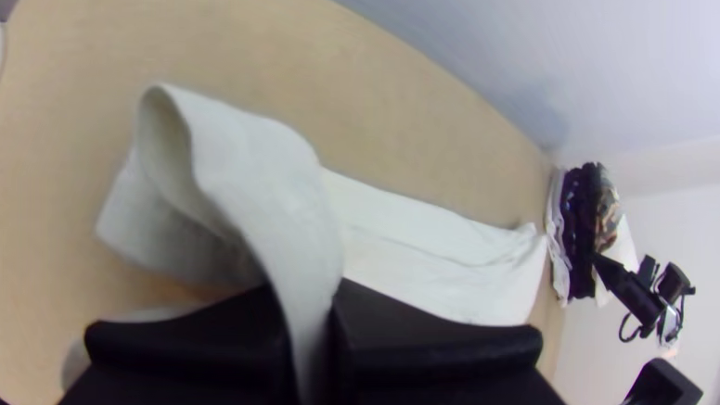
**What is the true 3D distance from the surface at <63, 44> to the surface at <294, 63>?
A) 0.345 metres B) 0.611 metres C) 0.110 metres D) 0.195 metres**
D

**What is the true 3D distance from the surface at <186, 70> to the surface at <315, 58>?
A) 0.057 metres B) 0.256 metres C) 0.121 metres**
C

**What is the true 3D distance from the surface at <96, 138> to the surface at <354, 196>?
A) 0.211 metres B) 0.099 metres C) 0.144 metres D) 0.068 metres**
A

**Checking: how far is the surface at <353, 239> from my camera right now?
A) 0.183 metres B) 0.409 metres C) 0.274 metres**
C

**Estimate the distance from the camera to the surface at <354, 196>.
A) 0.104 metres B) 0.281 metres C) 0.171 metres**
B

**Depth check: which is nearer the camera, the surface at <186, 70> or the surface at <315, 58>?
A) the surface at <315, 58> B) the surface at <186, 70>**
B

**I'm trying to tell which is farther from the camera, the surface at <63, 44> or the surface at <294, 63>.
A) the surface at <294, 63> B) the surface at <63, 44>**
A

**depth of the surface at <96, 138>
A) 0.150 metres B) 0.219 metres C) 0.102 metres D) 0.070 metres**
A

